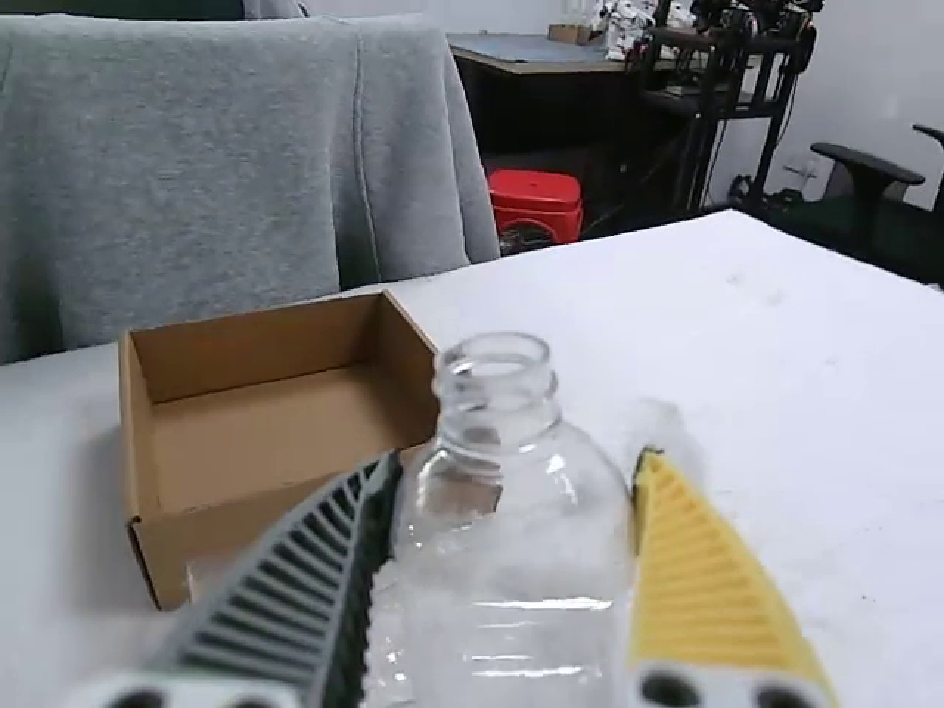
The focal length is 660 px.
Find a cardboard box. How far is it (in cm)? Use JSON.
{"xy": [247, 409], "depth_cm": 45.5}
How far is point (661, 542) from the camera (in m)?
0.104
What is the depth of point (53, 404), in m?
0.462
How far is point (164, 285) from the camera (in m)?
0.513
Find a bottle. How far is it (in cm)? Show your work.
Position in the image: (516, 545)
Edge pixels: (401, 520), (630, 520)
Span in pixels = 630 − 401 = 229 px
Actual span ≈ 3.9 cm
Distance from the camera = focal length × actual span ÷ span in pixels = 660 × 3.9 ÷ 229 = 11.2 cm
